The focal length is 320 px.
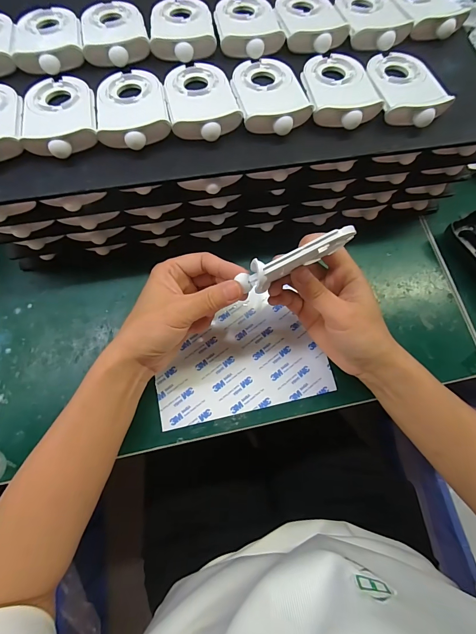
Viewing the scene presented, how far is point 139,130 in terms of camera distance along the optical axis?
0.25m

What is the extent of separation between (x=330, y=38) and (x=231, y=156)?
0.493ft

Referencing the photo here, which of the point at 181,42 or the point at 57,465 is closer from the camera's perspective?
the point at 57,465

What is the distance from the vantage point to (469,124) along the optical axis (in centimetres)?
27.7

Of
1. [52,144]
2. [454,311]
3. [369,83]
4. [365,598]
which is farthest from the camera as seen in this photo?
[454,311]

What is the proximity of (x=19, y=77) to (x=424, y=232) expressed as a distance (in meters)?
0.44

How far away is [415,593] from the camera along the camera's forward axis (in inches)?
9.14

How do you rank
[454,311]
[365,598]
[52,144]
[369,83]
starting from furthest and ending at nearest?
[454,311]
[369,83]
[52,144]
[365,598]

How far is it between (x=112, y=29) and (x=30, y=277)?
0.26 metres

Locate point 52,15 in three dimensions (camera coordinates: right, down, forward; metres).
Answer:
(-0.178, -0.291, 0.305)

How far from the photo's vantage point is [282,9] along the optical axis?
310 millimetres

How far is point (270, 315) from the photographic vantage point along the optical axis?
340 mm

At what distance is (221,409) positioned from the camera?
309 mm

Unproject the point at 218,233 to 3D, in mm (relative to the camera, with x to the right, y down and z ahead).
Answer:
(-22, -93, 351)

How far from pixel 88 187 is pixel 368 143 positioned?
0.784 ft

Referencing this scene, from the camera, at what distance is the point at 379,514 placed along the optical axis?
40.0 cm

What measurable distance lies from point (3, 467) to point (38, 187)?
252mm

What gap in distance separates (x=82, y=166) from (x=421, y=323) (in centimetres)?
35.9

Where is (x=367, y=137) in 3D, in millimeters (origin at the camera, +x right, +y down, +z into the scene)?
(113, -156, 275)

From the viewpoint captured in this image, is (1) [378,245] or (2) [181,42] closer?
(2) [181,42]

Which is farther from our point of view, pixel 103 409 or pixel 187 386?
pixel 187 386

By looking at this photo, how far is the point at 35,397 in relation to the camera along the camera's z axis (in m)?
0.31

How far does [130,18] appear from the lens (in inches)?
11.96
